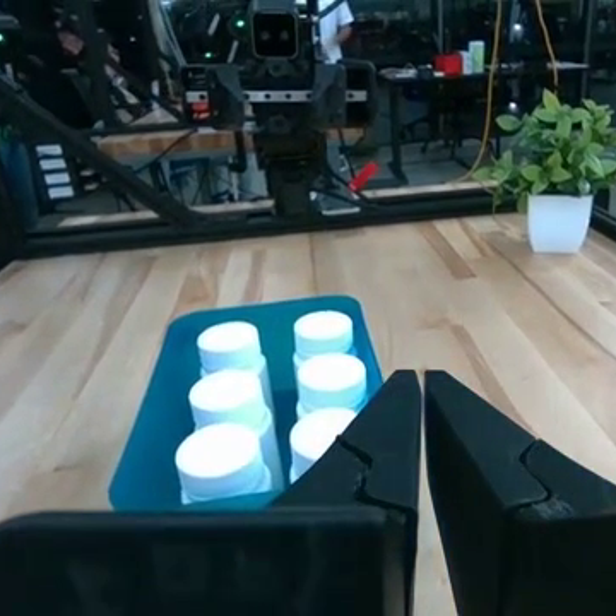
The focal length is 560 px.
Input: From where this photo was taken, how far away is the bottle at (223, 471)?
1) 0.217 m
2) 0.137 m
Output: 1) 0.217 m
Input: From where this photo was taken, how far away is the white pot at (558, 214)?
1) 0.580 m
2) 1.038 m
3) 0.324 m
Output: 1) 0.580 m
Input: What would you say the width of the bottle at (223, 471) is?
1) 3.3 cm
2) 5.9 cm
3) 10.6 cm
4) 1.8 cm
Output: 1) 3.3 cm
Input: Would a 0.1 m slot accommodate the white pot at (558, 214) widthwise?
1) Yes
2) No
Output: 1) Yes
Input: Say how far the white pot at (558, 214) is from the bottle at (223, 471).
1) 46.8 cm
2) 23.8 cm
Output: 1) 46.8 cm
